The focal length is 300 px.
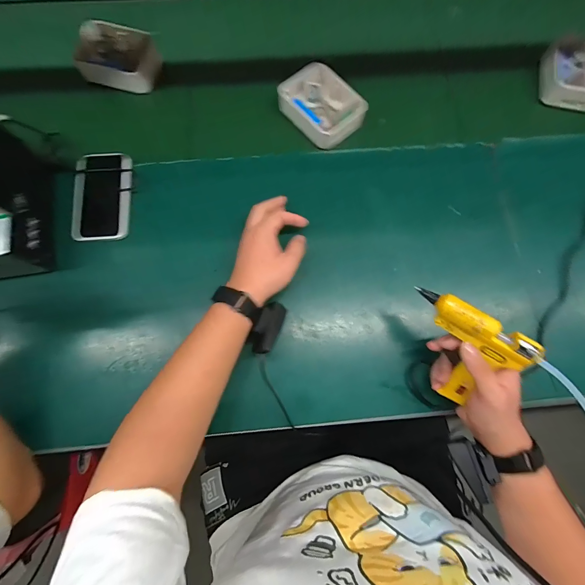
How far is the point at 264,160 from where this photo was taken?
602 mm

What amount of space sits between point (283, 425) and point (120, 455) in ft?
0.64

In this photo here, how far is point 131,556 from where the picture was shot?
22.9 centimetres

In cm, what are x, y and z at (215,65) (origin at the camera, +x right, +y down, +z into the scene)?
(-14.6, -42.8, 55.7)

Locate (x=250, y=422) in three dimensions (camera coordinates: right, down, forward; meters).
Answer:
(-0.056, 0.174, 0.397)

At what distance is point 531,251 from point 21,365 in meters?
0.85

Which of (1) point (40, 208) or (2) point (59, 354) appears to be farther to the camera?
(2) point (59, 354)

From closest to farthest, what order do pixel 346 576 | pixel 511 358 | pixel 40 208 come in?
pixel 346 576, pixel 511 358, pixel 40 208

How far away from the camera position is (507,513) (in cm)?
35.3

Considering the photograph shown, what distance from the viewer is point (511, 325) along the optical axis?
46.0 cm

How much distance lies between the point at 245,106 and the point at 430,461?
0.78 metres

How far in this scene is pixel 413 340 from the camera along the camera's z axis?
463 mm

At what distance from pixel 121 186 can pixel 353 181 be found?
1.341 ft

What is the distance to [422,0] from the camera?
2.004 feet

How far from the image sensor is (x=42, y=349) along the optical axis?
0.51 meters

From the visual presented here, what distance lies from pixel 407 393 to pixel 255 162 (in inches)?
19.96

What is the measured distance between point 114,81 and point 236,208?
29.9cm

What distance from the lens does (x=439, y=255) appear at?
496 millimetres

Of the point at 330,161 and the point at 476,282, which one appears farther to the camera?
the point at 330,161

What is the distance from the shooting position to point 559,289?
476mm

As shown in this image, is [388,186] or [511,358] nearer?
[511,358]

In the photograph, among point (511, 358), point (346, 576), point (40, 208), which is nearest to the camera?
point (346, 576)

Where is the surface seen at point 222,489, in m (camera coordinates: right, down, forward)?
(-0.117, 0.329, 0.494)
